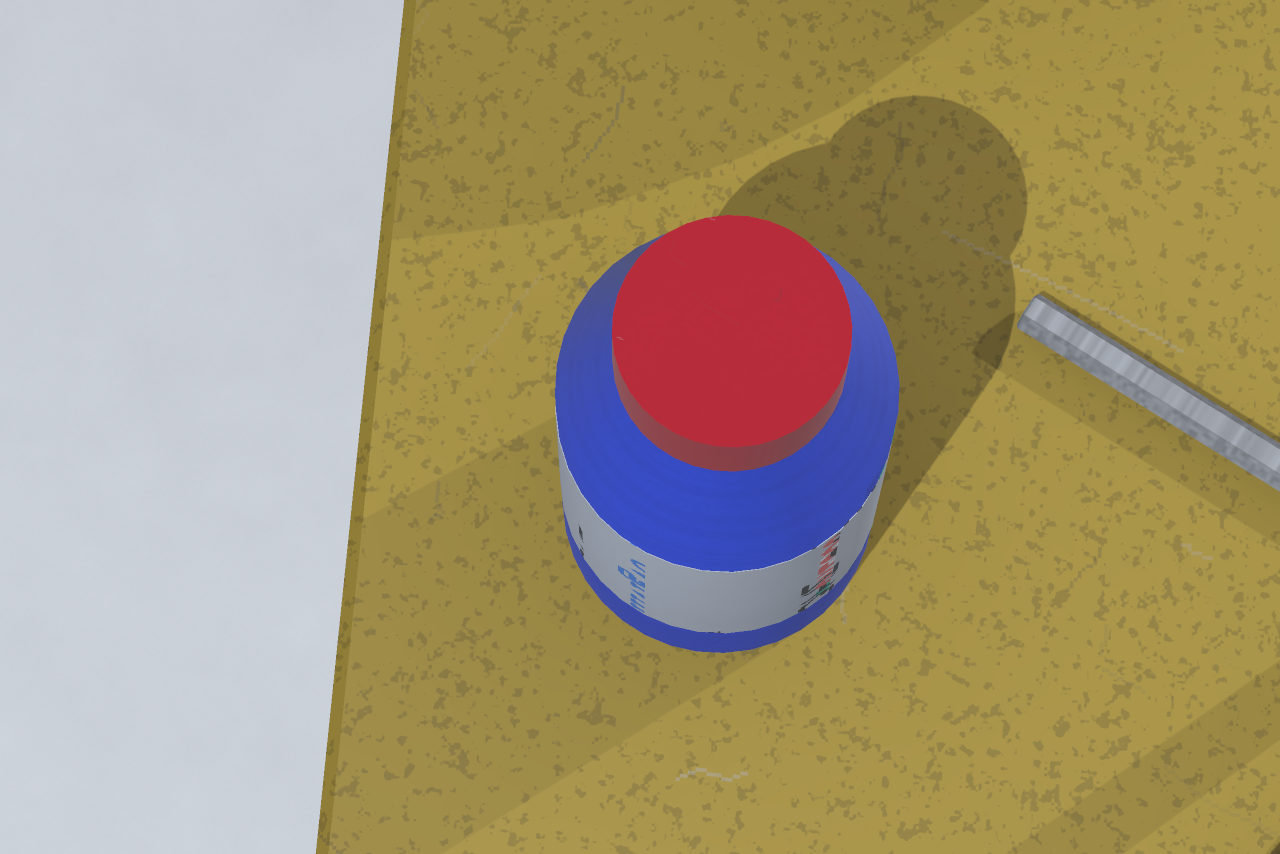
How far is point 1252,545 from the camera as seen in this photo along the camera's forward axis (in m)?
0.64

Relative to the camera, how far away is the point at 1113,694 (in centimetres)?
63.2

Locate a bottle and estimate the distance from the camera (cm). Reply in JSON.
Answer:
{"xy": [723, 433], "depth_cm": 54.4}

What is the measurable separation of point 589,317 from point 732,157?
86 millimetres

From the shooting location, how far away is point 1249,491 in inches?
25.16

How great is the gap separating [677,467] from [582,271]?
0.09 meters

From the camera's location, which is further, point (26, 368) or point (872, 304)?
point (26, 368)

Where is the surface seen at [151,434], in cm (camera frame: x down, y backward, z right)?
(0.3, -147.5, -16.4)

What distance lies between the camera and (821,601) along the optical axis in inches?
24.55

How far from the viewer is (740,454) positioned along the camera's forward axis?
547mm

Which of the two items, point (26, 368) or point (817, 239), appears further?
point (26, 368)

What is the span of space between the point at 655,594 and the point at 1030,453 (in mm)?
69

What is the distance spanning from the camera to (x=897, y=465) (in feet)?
2.10

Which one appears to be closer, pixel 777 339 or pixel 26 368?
pixel 777 339

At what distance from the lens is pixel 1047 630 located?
2.080ft

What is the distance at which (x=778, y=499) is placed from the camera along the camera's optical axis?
1.846 feet

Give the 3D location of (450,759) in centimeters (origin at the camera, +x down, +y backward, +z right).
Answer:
(4.8, -62.9, -2.7)

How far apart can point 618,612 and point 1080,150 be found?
0.323 ft
